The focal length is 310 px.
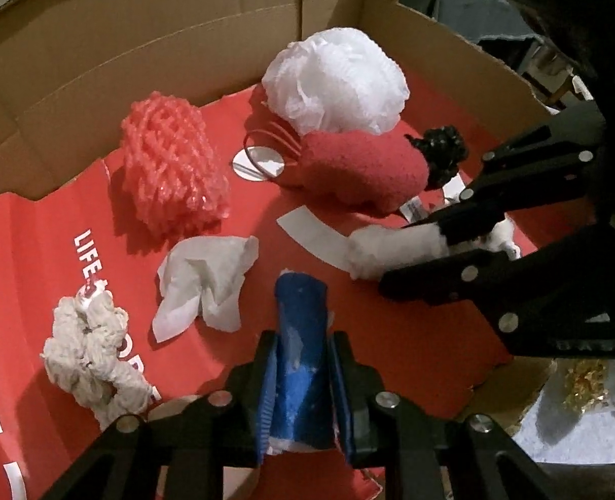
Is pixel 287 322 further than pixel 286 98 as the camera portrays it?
No

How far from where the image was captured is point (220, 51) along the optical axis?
0.586ft

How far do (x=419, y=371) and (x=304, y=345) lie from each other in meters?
0.060

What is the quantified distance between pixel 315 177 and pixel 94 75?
151 millimetres

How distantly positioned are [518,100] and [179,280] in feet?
0.751

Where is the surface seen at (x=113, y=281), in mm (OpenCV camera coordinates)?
(-103, 16, 142)

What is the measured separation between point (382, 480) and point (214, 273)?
0.111m

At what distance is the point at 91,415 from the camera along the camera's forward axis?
0.106m

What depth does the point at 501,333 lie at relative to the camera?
0.270 ft

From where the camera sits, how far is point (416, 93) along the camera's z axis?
0.220 metres

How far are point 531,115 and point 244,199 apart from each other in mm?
195

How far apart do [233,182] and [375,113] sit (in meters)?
0.092

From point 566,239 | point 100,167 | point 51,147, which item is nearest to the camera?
point 566,239

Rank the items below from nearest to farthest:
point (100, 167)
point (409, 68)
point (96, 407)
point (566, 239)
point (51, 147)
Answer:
point (566, 239) < point (96, 407) < point (51, 147) < point (100, 167) < point (409, 68)

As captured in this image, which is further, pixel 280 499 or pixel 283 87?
pixel 283 87

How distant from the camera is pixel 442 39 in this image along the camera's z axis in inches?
6.93

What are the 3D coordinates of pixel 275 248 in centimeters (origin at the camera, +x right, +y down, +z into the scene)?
(-1.6, -0.1, 15.7)

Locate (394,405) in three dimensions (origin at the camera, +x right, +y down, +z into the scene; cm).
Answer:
(2.3, 4.1, 7.3)

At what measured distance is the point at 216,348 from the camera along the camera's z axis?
0.131 m

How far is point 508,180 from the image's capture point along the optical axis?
0.114 m

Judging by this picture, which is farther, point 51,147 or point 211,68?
point 211,68

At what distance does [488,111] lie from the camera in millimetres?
182

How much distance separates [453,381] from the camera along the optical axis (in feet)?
0.419
